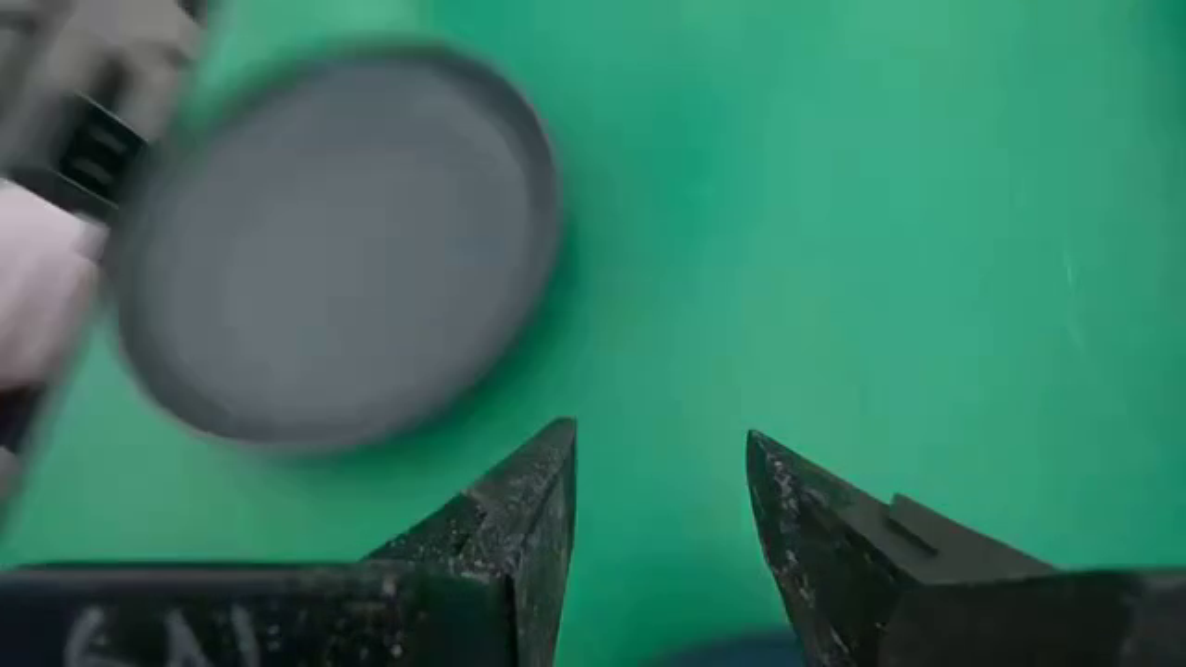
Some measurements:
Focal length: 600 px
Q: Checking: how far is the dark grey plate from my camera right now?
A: 26.1 centimetres
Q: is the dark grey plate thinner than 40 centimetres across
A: yes
